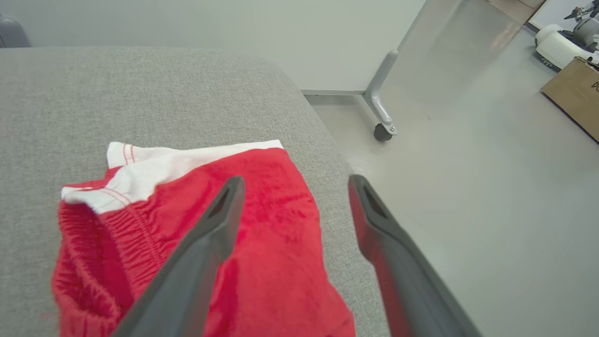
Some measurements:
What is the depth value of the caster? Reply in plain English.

980mm from the camera.

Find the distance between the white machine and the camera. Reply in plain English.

Somewhere near 2018mm.

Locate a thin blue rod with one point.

I don't see the thin blue rod anywhere in the frame.

